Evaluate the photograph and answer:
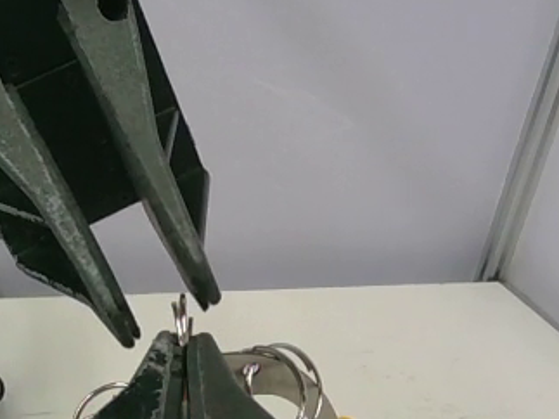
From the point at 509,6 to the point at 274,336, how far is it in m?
0.49

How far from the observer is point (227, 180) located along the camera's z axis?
84.9 centimetres

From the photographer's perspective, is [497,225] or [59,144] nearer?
[59,144]

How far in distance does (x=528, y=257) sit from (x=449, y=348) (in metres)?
0.25

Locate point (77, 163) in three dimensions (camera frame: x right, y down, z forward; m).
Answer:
(-0.064, -0.015, 0.209)

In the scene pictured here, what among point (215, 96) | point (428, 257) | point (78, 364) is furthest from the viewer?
point (428, 257)

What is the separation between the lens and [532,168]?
966 millimetres

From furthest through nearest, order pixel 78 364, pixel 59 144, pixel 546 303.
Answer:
1. pixel 546 303
2. pixel 78 364
3. pixel 59 144

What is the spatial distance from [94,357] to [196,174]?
516mm

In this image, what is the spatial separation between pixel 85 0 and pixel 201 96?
0.63 metres

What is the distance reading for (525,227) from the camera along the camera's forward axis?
0.99m

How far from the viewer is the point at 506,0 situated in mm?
873

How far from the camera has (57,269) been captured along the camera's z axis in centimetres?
19.0

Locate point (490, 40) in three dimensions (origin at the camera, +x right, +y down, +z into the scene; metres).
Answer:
(0.258, -0.206, 0.890)

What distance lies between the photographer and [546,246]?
94.5 centimetres

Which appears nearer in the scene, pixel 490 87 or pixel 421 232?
pixel 490 87

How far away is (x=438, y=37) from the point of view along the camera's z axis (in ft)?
2.84

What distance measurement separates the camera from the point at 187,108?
0.79 meters

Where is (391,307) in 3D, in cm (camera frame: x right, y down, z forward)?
(14.1, 12.5, 87.2)

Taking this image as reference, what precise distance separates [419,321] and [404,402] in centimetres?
17.5

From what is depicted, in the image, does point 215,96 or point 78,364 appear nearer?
point 78,364

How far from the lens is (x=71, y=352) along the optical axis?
2.212 ft

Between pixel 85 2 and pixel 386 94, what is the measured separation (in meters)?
0.73
